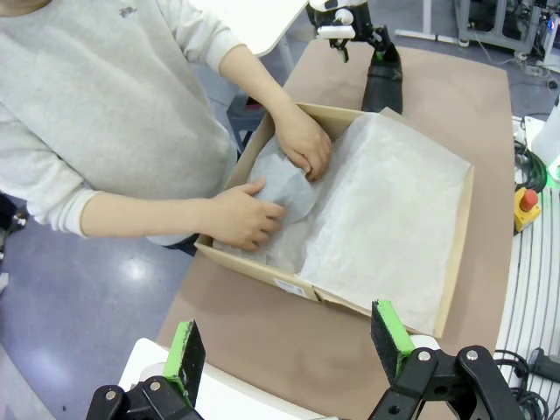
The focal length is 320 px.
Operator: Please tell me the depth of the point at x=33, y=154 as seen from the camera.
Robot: 38.8 cm, roughly.
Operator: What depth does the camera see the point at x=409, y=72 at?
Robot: Maybe 73.1 cm.
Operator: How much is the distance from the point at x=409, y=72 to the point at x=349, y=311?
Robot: Straight line: 62.0 cm.
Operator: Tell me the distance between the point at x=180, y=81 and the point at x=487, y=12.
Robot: Roughly 241.0 cm.
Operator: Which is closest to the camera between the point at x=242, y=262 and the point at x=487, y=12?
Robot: It's the point at x=242, y=262.
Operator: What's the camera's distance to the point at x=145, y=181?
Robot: The point at x=145, y=181 sits about 56.1 cm away.
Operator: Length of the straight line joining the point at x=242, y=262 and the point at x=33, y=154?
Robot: approx 38.3 cm
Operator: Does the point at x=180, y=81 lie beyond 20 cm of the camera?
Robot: yes
